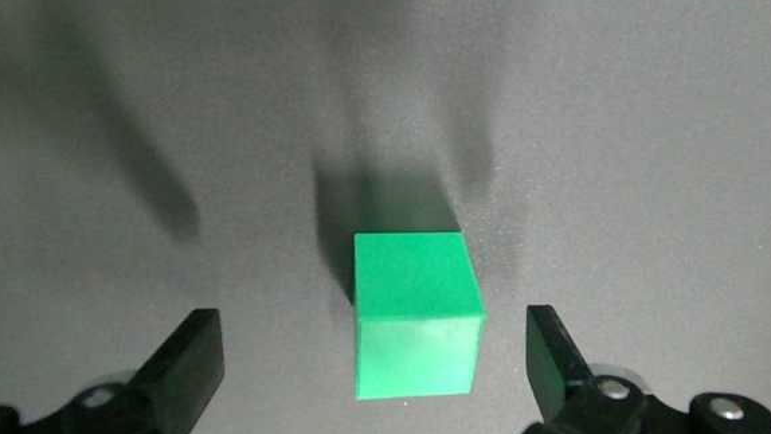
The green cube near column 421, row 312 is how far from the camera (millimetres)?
Its depth is about 140 mm.
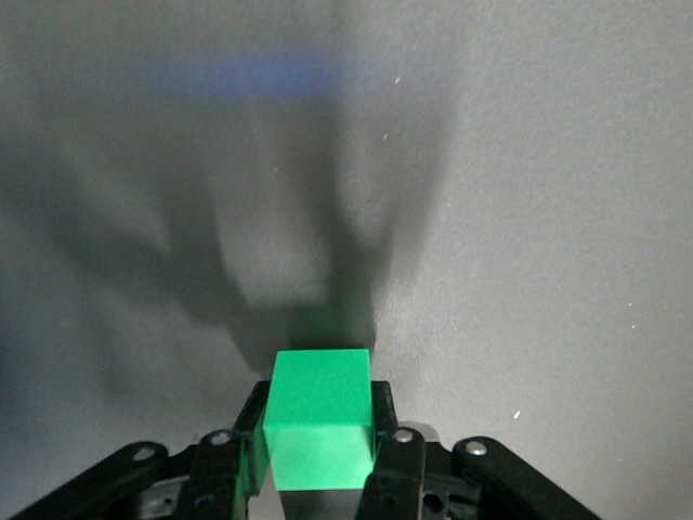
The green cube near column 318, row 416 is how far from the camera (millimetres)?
Its depth is about 128 mm.
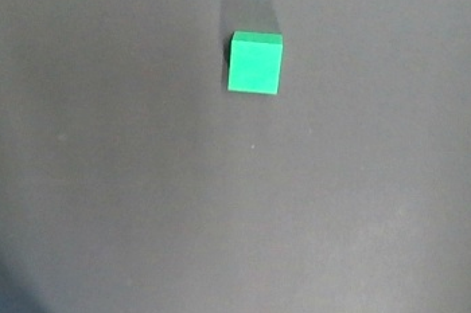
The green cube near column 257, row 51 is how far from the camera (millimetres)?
Its depth is about 358 mm.
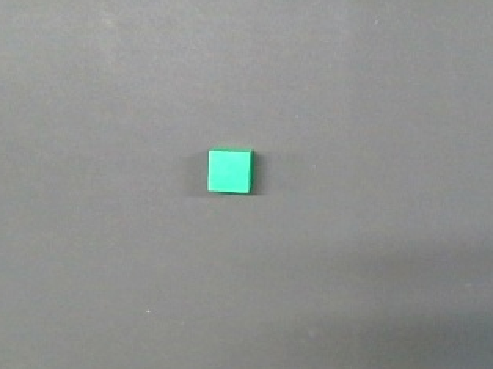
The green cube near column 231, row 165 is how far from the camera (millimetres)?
Its depth is about 524 mm.
